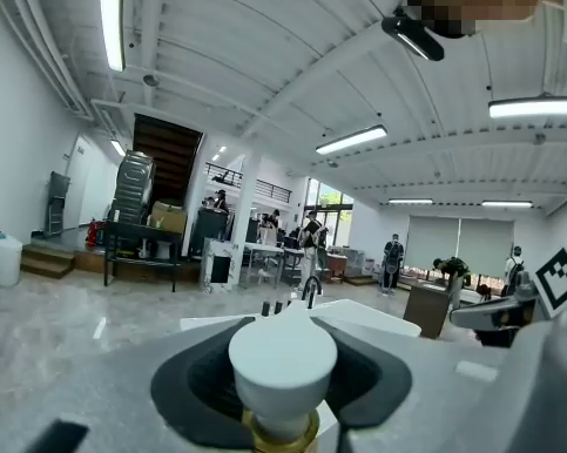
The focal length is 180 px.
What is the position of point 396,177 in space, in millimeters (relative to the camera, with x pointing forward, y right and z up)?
(3832, 2732, 1189)

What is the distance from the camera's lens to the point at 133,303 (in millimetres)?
1563

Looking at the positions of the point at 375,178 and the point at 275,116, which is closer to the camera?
the point at 275,116

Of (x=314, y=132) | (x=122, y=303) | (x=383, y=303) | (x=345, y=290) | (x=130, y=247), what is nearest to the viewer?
(x=122, y=303)

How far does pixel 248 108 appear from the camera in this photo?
2.173 metres

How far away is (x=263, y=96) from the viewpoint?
7.154 ft

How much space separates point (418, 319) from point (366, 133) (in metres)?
2.426

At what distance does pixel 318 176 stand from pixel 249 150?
1942 mm

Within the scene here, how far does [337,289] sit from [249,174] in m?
3.366

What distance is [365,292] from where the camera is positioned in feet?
13.544

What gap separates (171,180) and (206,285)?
2.665 meters

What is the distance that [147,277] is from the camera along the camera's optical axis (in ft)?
7.737

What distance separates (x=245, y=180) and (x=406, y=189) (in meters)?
4.135

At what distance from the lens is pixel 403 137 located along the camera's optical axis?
2366 millimetres

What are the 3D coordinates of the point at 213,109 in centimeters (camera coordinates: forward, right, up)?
(255.5, -117.1, 197.8)

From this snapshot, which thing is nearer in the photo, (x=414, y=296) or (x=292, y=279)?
(x=414, y=296)

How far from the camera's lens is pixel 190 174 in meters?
3.545

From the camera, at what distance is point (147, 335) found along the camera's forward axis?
1179 millimetres

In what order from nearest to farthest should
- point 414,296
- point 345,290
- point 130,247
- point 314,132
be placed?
point 414,296, point 130,247, point 314,132, point 345,290

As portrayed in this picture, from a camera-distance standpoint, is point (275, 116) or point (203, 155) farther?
point (203, 155)

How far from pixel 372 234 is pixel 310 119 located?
14.313 ft

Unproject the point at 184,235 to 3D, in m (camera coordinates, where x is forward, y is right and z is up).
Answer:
(2.909, -1.761, -0.153)

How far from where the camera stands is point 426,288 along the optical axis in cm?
171.8
